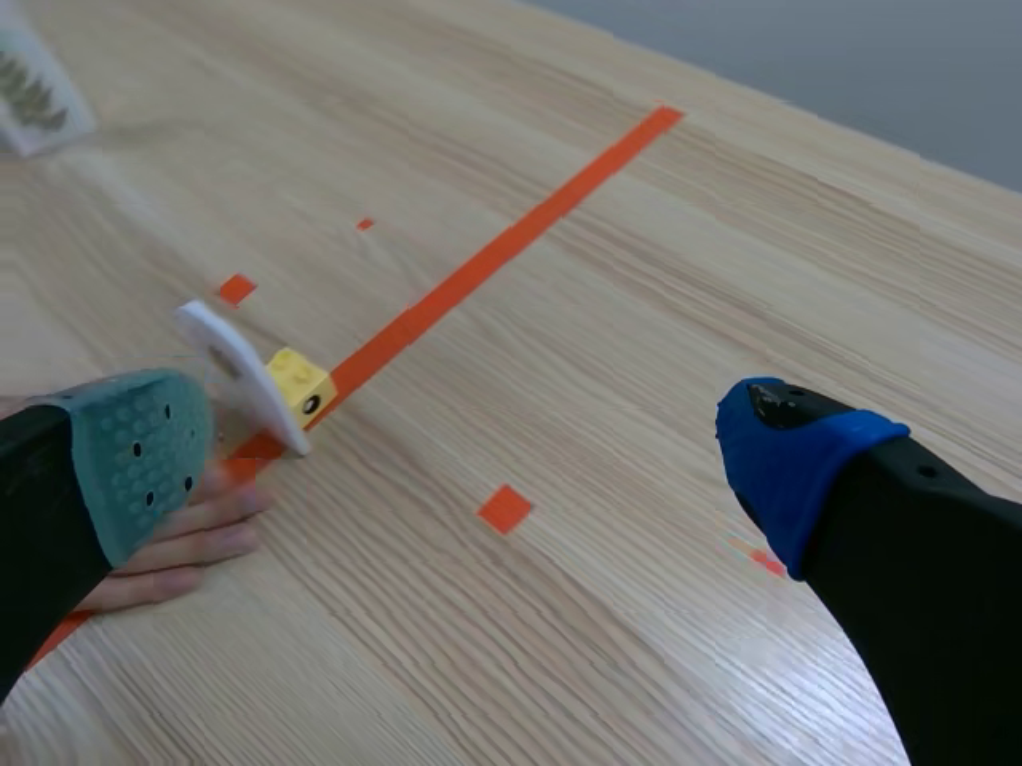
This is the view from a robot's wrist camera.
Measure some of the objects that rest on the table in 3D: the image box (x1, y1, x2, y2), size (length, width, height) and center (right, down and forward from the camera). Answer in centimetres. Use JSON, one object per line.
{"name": "white card", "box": [176, 300, 311, 455], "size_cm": [5.3, 1.5, 7.7], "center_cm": [-12.0, 0.2, 29.0]}

